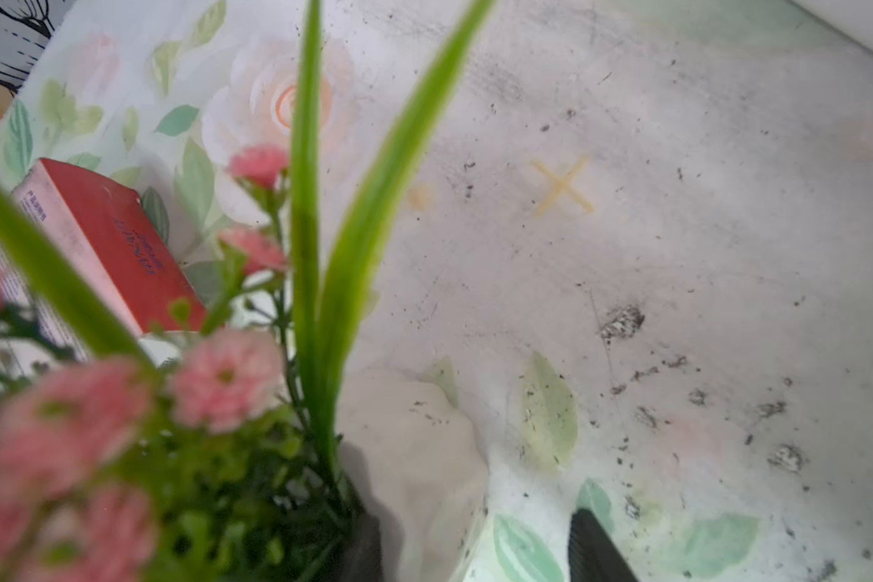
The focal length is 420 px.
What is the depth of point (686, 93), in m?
0.168
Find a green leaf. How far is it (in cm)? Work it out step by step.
Pixel: (525, 557)
Edges: (508, 577), (546, 545)
Apparent size = sqrt((546 - 508)^2 + (577 - 545)^2) = 50 px
Actual size ≈ 2.0 cm
Distance = focal length * actual size / apparent size = 420 * 2.0 / 50 = 16.8 cm
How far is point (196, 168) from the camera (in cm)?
22.4
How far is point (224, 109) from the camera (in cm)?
22.4
